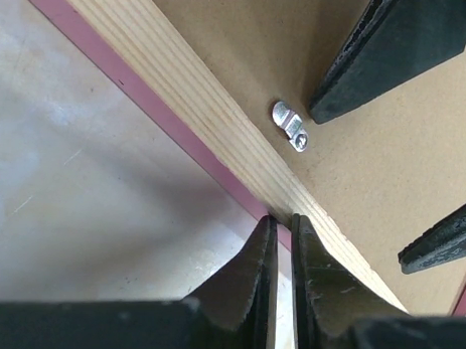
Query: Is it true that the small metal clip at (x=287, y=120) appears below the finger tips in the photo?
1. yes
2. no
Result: 2. no
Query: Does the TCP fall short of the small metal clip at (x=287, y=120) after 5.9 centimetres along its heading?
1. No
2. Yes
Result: 1. No
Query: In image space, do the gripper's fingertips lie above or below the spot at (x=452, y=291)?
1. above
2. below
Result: 1. above
